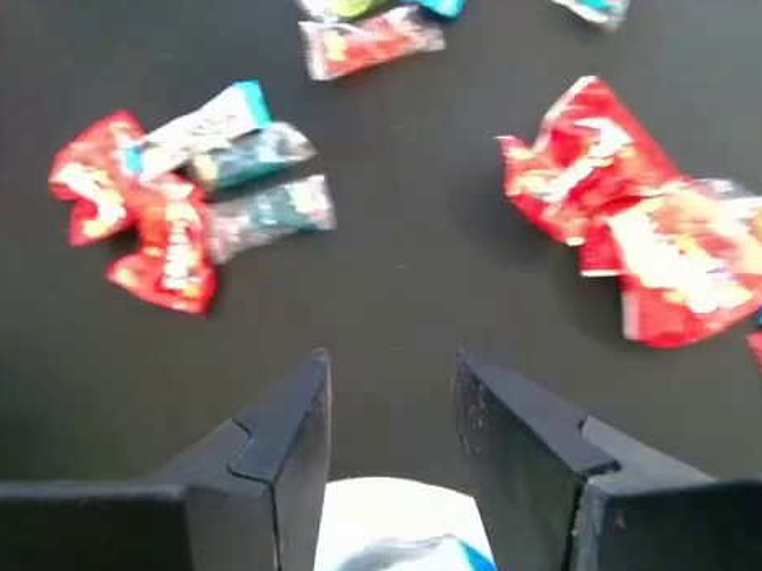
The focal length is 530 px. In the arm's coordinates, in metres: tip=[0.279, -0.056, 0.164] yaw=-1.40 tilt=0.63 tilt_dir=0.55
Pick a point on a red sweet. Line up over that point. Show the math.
Red sweet: at (705, 273)
Going straight down, the gripper lands at: (456, 385)
Error right in the image ≈ 0.113 m
Error up in the image ≈ 0.048 m
Image right, in the arm's axes = (cos(yaw), sin(yaw)) = (cos(-1.40), sin(-1.40)) = (0.170, -0.985)
Image up, in the arm's axes = (-sin(yaw), cos(yaw)) = (0.985, 0.170)
Move = error right × image right + error up × image up = 0.113 × (0.170, -0.985) + 0.048 × (0.985, 0.170) = (0.066, -0.103) m
Goal = tip + move = (0.279, -0.056) + (0.066, -0.103) = (0.345, -0.159) m
Length of the move = √(0.066² + (-0.103)²) = 0.122 m
Lined up already (within 0.02 m)? 0.122 ≥ 0.02, so no
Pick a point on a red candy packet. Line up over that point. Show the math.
Red candy packet: at (594, 163)
Going straight down, the gripper lands at: (456, 385)
Error right in the image ≈ 0.070 m
Error up in the image ≈ 0.103 m
Image right, in the arm's axes = (cos(yaw), sin(yaw)) = (cos(-1.40), sin(-1.40)) = (0.170, -0.985)
Image up, in the arm's axes = (-sin(yaw), cos(yaw)) = (0.985, 0.170)
Move = error right × image right + error up × image up = 0.070 × (0.170, -0.985) + 0.103 × (0.985, 0.170) = (0.113, -0.051) m
Goal = tip + move = (0.279, -0.056) + (0.113, -0.051) = (0.392, -0.107) m
Length of the move = √(0.113² + (-0.051)²) = 0.124 m
Lined up already (within 0.02 m)? 0.124 ≥ 0.02, so no
